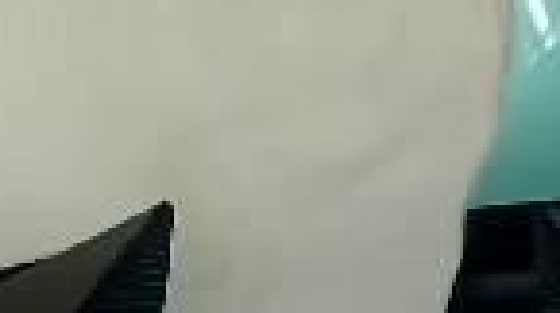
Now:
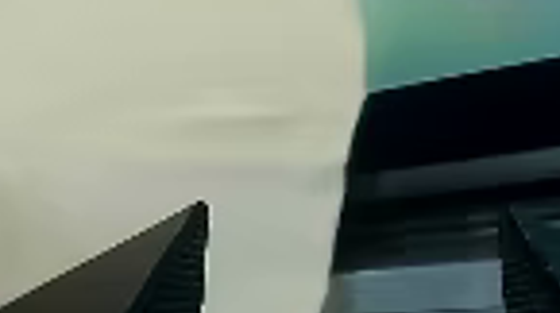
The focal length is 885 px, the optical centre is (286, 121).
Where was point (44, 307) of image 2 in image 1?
on the gripper
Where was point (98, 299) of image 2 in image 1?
on the gripper
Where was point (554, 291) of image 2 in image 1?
on the gripper
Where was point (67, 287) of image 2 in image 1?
on the gripper
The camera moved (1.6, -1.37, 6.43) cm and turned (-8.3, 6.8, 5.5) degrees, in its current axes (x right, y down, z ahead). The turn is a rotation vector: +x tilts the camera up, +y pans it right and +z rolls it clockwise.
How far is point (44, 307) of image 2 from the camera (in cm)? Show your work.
Match in image 1: it moves with the camera, so can't triangulate
Depth by eye ≈ 12.7 cm
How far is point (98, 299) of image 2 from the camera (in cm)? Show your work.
Match in image 1: it moves with the camera, so can't triangulate
Depth by eye ≈ 13.3 cm
